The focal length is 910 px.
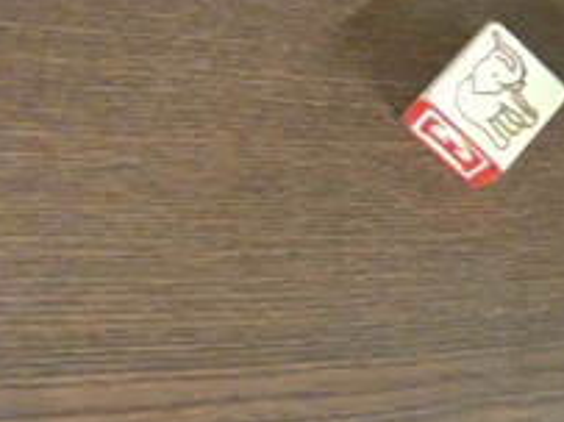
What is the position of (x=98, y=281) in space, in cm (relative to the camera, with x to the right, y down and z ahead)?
(-4.7, 1.9, 25.4)

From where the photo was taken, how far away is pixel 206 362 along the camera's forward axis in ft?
0.830

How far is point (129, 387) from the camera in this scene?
250 millimetres

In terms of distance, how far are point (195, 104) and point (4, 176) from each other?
0.053m

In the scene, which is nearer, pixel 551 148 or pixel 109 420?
pixel 109 420

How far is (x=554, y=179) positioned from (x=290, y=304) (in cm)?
8.9

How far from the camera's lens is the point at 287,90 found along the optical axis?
26.7cm

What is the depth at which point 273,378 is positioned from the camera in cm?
25.3

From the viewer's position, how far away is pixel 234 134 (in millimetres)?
263

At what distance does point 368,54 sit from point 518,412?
11.5cm

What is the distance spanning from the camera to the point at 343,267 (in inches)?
10.22

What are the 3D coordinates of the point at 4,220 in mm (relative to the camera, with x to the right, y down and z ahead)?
(-71, 3, 255)

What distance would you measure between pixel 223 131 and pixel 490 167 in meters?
0.076

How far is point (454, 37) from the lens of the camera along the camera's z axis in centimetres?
27.3

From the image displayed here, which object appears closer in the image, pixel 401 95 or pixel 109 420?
pixel 109 420

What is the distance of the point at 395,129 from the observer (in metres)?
0.267

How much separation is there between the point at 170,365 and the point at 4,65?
92 mm

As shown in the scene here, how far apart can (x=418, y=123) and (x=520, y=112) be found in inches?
1.26

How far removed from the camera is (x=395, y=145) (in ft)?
0.874

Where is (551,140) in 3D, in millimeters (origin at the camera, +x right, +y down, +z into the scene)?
(83, -22, 270)
